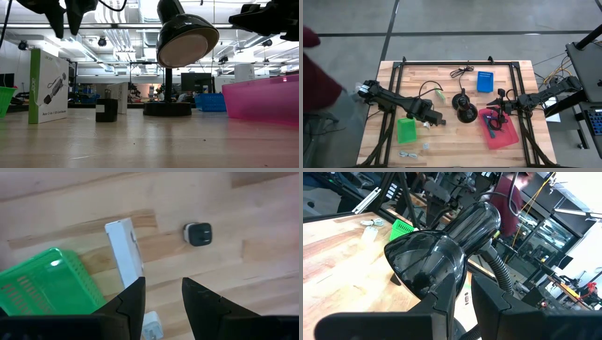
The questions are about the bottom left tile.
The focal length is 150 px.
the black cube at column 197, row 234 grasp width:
0.042 m
